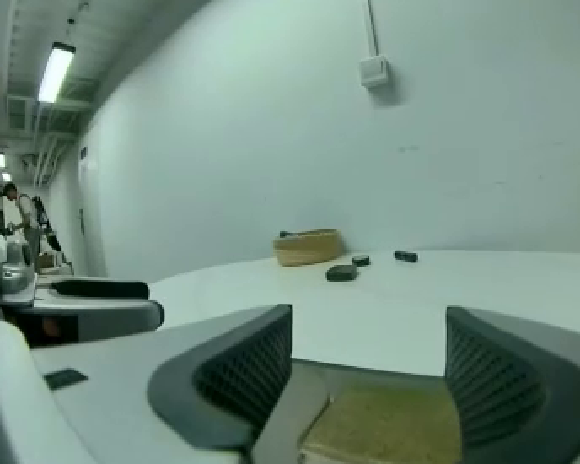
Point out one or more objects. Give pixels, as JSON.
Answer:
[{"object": "stool", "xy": [381, 432]}]

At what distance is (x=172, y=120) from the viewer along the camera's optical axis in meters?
1.475

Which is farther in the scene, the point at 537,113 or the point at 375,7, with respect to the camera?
the point at 375,7

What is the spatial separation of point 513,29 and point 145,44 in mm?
2496

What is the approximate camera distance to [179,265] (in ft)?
5.234

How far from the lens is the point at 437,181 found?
2.167 ft

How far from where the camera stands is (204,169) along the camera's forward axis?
131.3 centimetres

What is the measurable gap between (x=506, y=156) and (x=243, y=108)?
1.069 meters

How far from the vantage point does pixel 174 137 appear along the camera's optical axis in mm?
1476

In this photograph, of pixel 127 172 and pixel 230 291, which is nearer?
pixel 230 291

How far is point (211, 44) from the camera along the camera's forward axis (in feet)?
3.956

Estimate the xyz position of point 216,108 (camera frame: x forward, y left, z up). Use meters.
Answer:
(1.211, 0.394, 0.597)

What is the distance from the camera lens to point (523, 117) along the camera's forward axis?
18.36 inches

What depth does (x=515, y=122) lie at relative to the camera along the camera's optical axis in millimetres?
485

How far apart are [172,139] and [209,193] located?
50.6cm

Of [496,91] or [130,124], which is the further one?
[130,124]

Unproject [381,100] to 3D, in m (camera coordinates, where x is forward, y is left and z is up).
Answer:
(0.715, -0.287, 0.426)

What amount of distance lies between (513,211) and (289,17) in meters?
1.162
